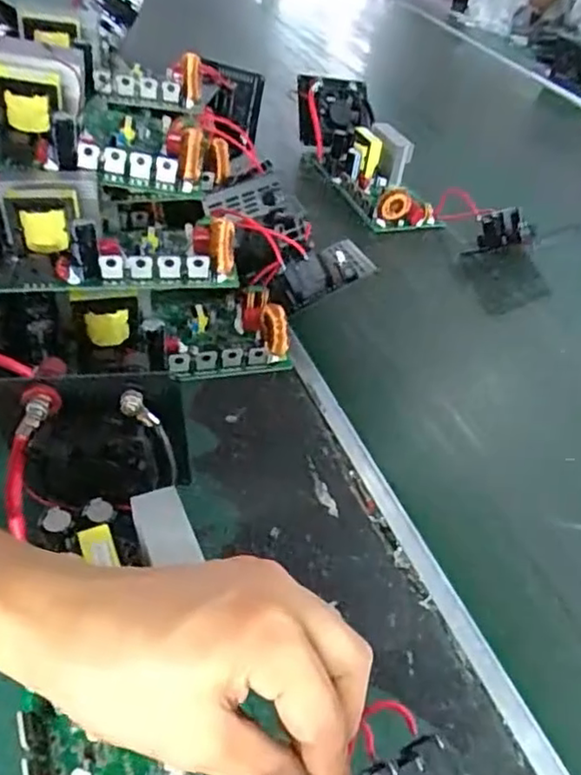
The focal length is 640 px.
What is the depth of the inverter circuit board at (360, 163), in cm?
78.8
